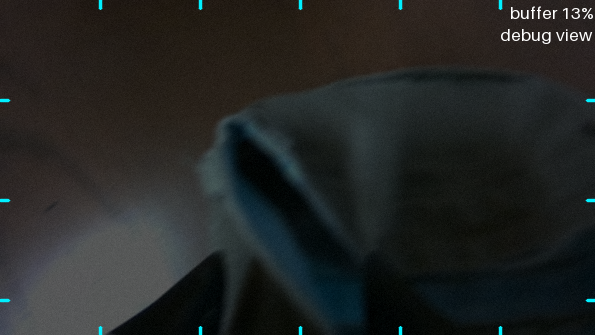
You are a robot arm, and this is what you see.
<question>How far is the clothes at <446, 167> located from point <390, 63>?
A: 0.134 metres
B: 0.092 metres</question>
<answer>B: 0.092 metres</answer>
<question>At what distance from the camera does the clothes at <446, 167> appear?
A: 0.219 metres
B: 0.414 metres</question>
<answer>A: 0.219 metres</answer>
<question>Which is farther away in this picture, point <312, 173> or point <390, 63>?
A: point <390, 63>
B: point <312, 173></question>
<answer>A: point <390, 63></answer>
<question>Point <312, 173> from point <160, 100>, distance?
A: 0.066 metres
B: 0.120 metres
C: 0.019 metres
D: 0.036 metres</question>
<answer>B: 0.120 metres</answer>
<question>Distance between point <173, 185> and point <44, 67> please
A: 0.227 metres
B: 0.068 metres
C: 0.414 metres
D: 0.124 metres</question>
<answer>D: 0.124 metres</answer>
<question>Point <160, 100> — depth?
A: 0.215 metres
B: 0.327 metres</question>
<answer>A: 0.215 metres</answer>
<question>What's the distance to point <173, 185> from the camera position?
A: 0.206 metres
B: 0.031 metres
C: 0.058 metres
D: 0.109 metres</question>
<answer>A: 0.206 metres</answer>
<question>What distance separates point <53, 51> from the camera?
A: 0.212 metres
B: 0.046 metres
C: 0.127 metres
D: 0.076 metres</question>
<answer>A: 0.212 metres</answer>
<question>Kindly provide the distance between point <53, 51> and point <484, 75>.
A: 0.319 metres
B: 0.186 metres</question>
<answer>A: 0.319 metres</answer>
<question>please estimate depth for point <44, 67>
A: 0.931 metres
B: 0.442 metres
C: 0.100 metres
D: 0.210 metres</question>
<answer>D: 0.210 metres</answer>
